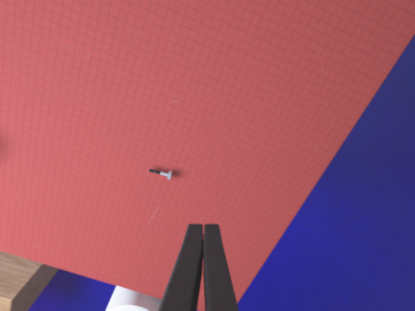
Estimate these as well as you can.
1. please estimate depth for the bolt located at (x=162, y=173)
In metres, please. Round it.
0.27 metres
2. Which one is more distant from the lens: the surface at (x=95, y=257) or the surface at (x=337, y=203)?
The surface at (x=337, y=203)
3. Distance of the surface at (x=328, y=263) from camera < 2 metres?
Yes
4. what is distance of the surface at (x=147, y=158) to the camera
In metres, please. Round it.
0.27 metres
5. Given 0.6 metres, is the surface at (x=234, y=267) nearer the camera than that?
Yes
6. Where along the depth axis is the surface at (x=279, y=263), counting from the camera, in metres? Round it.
1.43 metres
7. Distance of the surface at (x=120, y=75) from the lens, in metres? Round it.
0.23 metres
